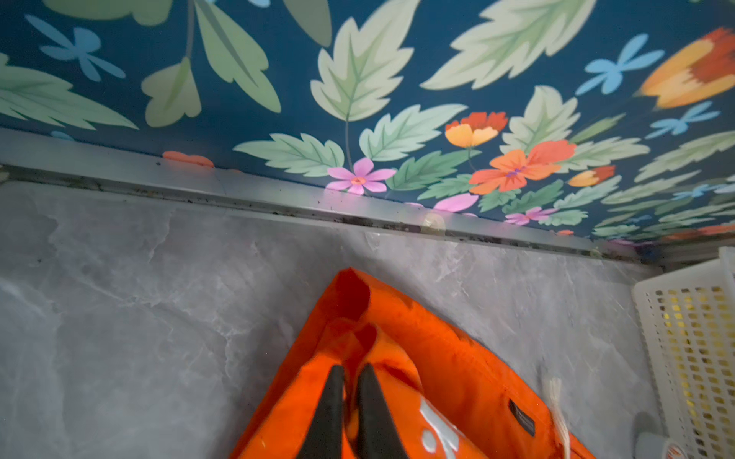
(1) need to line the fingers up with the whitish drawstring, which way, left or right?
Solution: right
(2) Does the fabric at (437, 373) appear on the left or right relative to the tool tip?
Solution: right
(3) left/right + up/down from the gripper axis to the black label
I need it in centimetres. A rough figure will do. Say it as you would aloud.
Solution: right: seventeen centimetres / down: seventeen centimetres
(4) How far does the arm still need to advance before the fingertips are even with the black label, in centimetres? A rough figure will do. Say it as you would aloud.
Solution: eight centimetres
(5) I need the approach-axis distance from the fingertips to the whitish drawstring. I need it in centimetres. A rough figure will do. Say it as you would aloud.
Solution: twelve centimetres
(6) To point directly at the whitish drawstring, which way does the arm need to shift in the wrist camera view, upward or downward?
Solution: down
